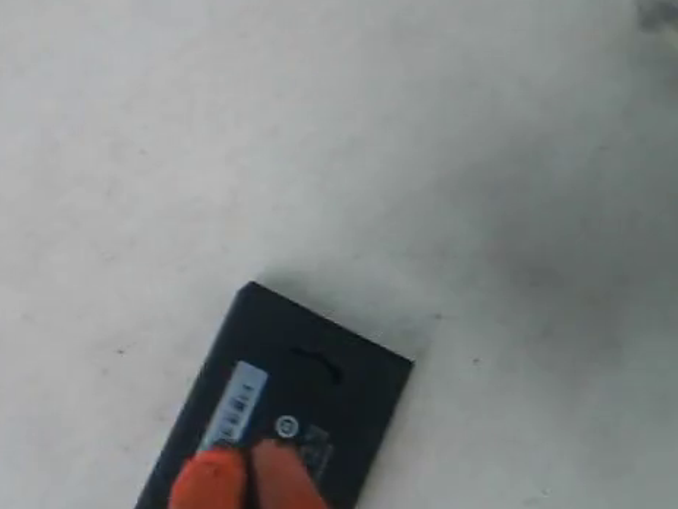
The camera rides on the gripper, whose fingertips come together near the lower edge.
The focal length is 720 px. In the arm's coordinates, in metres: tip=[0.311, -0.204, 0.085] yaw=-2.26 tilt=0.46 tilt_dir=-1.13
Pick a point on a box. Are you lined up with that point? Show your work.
Box: at (322, 392)
Going straight down, the gripper lands at: (197, 436)
Error right in the image ≈ 0.034 m
Error up in the image ≈ 0.011 m
Image right, in the arm's axes = (cos(yaw), sin(yaw)) = (cos(-2.26), sin(-2.26)) = (-0.636, -0.772)
Image up, in the arm's axes = (-sin(yaw), cos(yaw)) = (0.772, -0.636)
Move = error right × image right + error up × image up = 0.034 × (-0.636, -0.772) + 0.011 × (0.772, -0.636) = (-0.013, -0.033) m
Target = tip + move = (0.311, -0.204) + (-0.013, -0.033) = (0.298, -0.237) m
Distance to move = √((-0.013)² + (-0.033)²) = 0.035 m
Lined up (within 0.02 m)? 0.035 ≥ 0.02, so no
